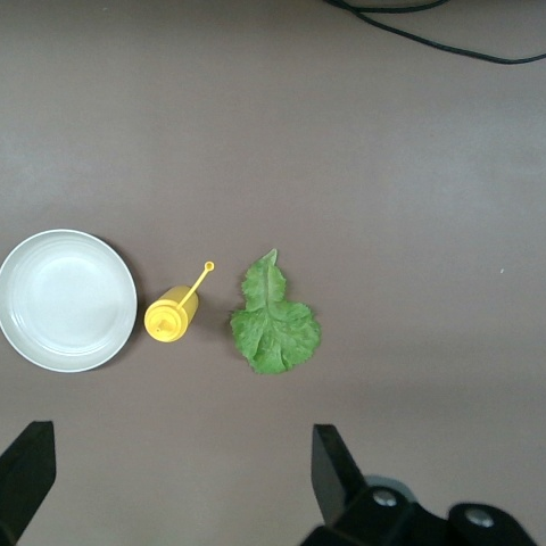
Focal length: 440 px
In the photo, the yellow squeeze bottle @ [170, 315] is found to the left of the gripper.
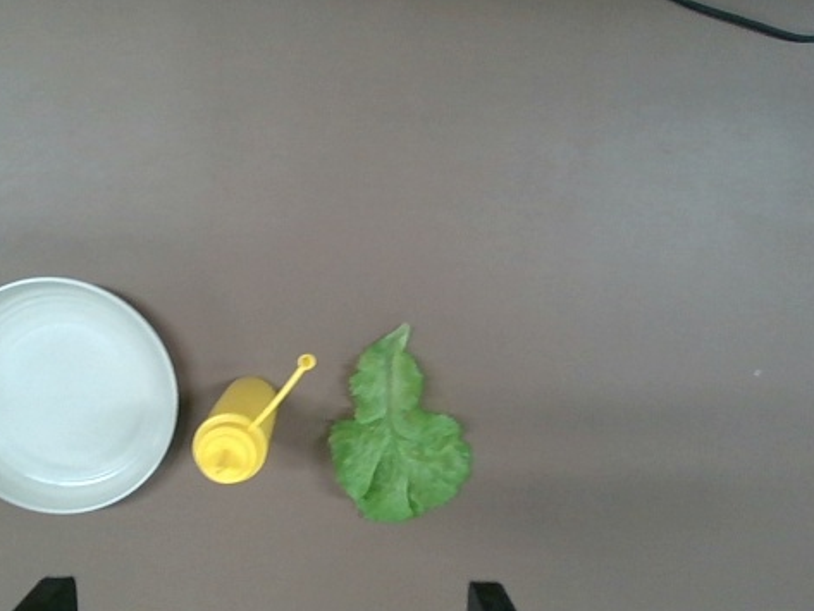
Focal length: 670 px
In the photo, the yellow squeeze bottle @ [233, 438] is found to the left of the gripper.
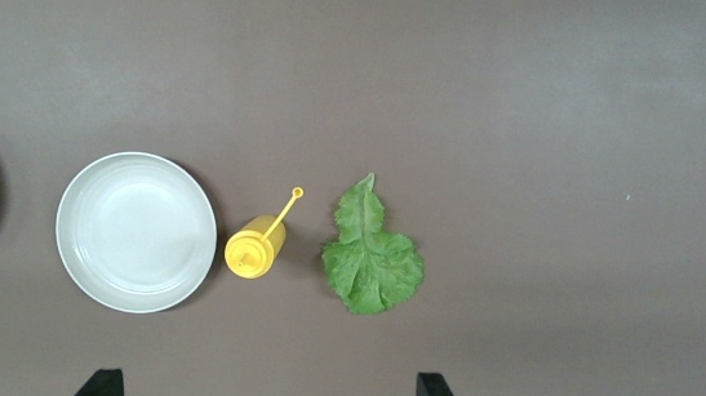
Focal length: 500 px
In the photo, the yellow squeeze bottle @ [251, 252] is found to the left of the gripper.
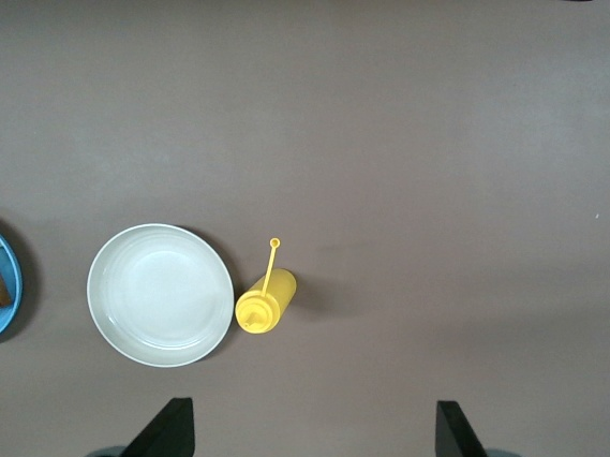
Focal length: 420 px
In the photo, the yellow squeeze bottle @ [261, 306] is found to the left of the gripper.
